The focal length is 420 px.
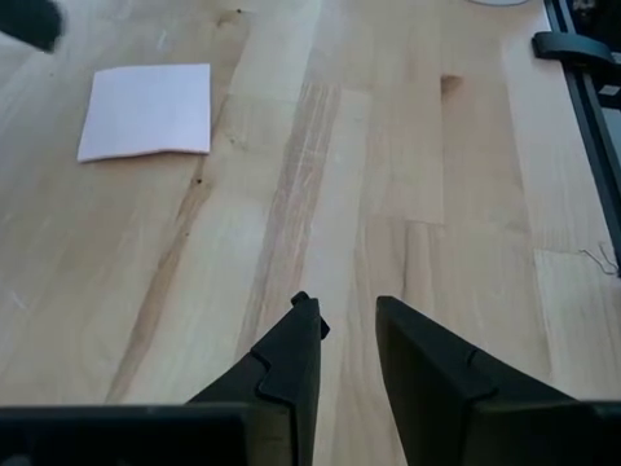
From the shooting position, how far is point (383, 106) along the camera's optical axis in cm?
27.4

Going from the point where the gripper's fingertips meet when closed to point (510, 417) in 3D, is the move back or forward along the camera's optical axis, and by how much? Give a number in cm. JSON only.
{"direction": "back", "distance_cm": 6.1}

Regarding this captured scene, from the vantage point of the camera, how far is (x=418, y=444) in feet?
0.253

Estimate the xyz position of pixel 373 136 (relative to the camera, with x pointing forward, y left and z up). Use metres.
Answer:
(0.258, -0.038, 0.059)

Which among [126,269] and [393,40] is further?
[393,40]

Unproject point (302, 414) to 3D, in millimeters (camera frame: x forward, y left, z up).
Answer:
(66, 1, -29)

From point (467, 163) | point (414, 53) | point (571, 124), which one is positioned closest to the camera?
point (467, 163)

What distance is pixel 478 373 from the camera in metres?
0.065

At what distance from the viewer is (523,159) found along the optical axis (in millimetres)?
255

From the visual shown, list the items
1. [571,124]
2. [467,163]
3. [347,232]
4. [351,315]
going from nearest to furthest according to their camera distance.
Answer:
[351,315], [347,232], [467,163], [571,124]

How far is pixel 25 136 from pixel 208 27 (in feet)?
0.493

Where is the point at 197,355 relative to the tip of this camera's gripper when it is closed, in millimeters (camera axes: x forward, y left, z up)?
(68, 57, -32)

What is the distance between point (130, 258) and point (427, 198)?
0.521 feet

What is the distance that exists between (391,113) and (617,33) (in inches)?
15.39

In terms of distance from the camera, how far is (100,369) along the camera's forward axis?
0.172m

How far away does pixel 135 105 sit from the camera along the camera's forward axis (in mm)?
261

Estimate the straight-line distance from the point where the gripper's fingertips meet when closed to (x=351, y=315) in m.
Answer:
0.085

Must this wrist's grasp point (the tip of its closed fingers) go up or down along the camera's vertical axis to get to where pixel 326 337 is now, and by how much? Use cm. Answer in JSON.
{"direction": "down", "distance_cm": 2.6}

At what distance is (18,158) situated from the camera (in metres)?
0.232

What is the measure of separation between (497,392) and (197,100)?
0.253m

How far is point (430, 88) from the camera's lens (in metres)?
0.287

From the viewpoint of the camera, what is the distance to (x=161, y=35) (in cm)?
30.3

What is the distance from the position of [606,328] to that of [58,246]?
0.870 ft

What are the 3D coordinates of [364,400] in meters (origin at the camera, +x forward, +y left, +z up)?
(0.171, -0.022, -0.069)

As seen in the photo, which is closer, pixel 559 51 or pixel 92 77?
pixel 92 77

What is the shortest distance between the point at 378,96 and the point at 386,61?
4.0 cm

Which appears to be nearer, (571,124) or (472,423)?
(472,423)
